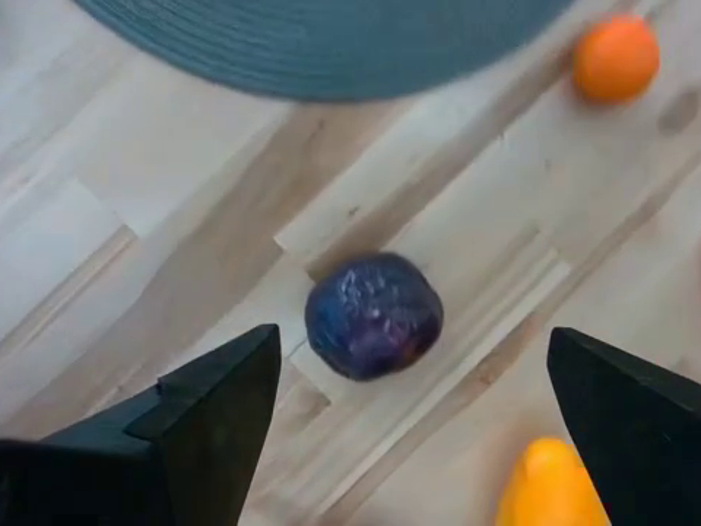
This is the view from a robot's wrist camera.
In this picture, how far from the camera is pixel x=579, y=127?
~25.9 centimeters.
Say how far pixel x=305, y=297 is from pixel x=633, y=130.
~21.0 centimeters.
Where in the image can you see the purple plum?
x=374, y=316
